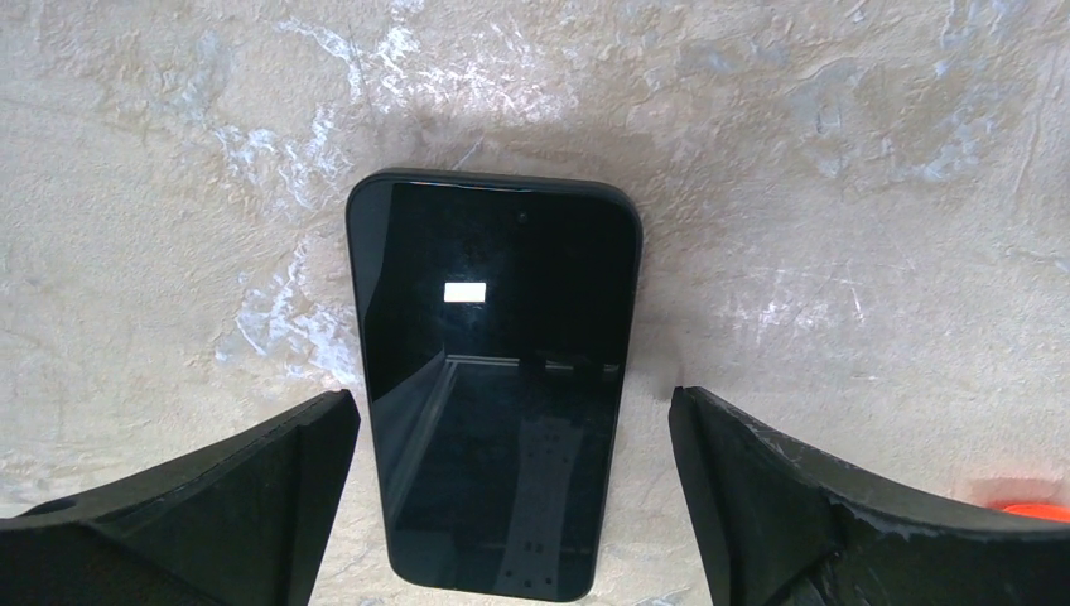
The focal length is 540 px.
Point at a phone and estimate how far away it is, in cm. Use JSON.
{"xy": [495, 379], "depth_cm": 14.9}
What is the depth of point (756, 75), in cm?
11.7
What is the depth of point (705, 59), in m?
0.12
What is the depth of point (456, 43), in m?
0.12
